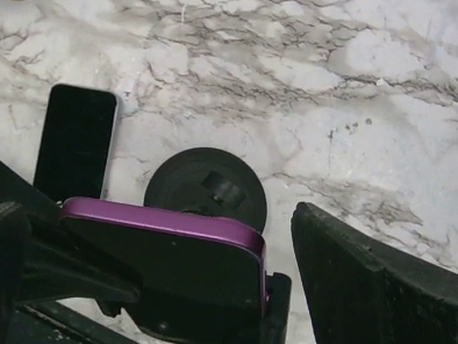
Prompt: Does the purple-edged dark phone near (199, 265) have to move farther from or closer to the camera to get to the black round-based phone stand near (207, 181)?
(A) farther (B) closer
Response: (A) farther

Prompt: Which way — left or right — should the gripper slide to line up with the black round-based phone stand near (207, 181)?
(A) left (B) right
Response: (B) right

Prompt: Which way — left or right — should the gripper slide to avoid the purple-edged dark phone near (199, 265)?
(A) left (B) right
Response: (A) left

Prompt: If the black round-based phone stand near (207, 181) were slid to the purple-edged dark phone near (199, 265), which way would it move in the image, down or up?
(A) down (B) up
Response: (A) down

